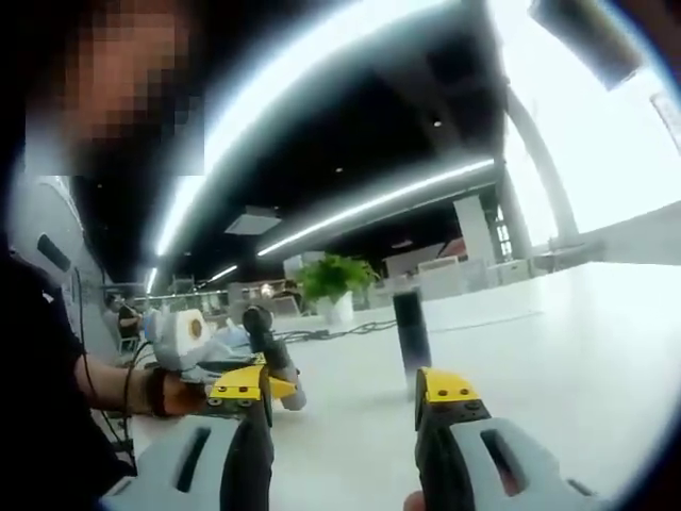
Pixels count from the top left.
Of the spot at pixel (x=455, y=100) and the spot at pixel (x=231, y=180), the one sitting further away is the spot at pixel (x=231, y=180).
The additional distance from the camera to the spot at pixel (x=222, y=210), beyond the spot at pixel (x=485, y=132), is 2.7 feet.
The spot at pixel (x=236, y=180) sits 9.0 feet from the camera.
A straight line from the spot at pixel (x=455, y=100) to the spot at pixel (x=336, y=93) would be 4.6 feet long.
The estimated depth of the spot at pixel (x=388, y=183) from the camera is 12.2 feet.
